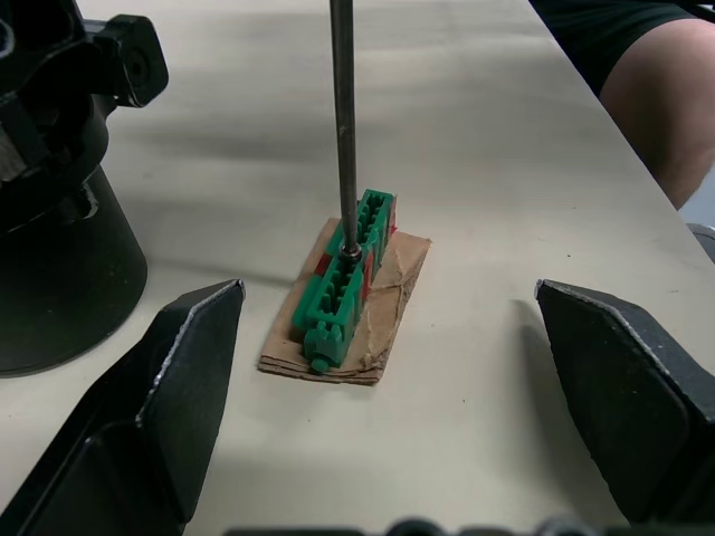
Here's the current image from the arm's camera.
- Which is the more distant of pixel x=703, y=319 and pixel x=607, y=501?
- pixel x=703, y=319
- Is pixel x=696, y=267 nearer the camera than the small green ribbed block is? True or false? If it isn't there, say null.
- false
